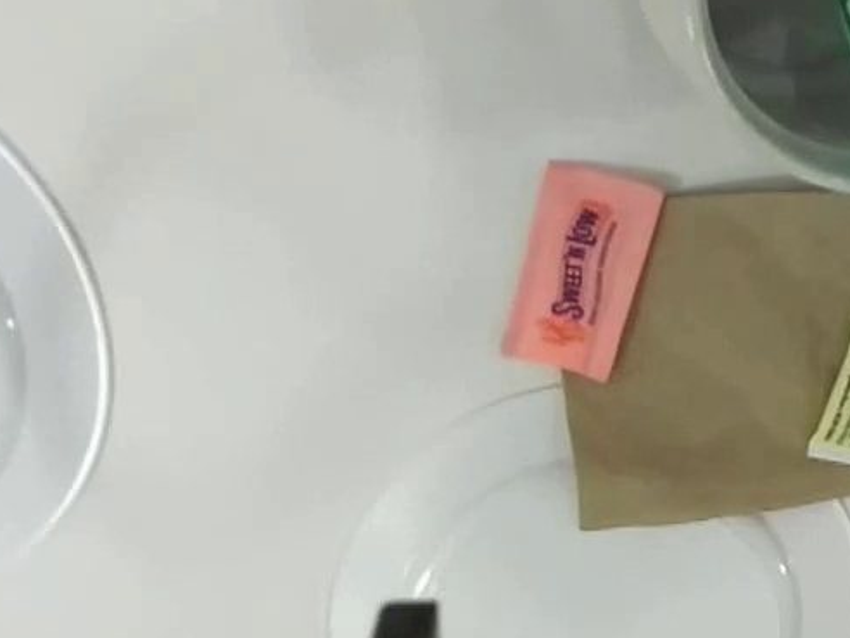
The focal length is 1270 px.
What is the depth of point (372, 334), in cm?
38.7
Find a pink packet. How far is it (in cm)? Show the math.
Position in the image: (593, 223)
Edges: (555, 366), (608, 174)
Size in the image = √((608 - 555)² + (366 - 174)²) = 199 px
Physical size ≈ 6.0 cm
Distance from the camera = focal length · physical size / size in the image = 1270 · 6.0 / 199 = 38.3 cm
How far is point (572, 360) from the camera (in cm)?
39.3
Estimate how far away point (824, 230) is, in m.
0.38
